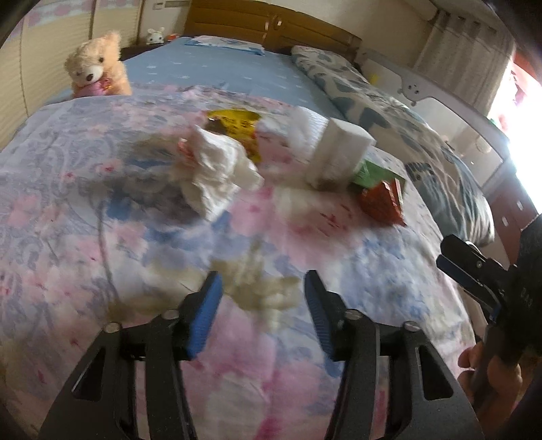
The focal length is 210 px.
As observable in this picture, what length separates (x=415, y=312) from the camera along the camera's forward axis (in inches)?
6.23

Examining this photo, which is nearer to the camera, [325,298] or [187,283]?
[325,298]

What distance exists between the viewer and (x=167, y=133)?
229 mm

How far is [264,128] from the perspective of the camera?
289mm

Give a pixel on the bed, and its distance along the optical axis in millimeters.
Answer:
[102, 203], 148 millimeters

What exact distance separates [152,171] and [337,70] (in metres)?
1.68

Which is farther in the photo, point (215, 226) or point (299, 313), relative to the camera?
point (215, 226)

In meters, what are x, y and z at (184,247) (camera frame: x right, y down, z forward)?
(-0.056, 0.018, 0.148)

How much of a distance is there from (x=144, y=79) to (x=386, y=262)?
2.826ft

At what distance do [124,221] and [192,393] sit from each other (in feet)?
0.45

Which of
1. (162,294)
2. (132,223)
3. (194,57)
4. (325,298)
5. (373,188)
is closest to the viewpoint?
(325,298)

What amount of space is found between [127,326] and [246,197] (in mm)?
147

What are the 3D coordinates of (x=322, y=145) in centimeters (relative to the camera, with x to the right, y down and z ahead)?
(6.1, -7.7, 19.3)

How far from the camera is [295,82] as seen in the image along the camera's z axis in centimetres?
89.9

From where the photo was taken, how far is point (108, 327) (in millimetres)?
63

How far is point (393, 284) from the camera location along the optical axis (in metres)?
0.17

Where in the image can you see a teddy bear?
[98,66]

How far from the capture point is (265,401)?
3.71 inches

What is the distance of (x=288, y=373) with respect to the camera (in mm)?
109
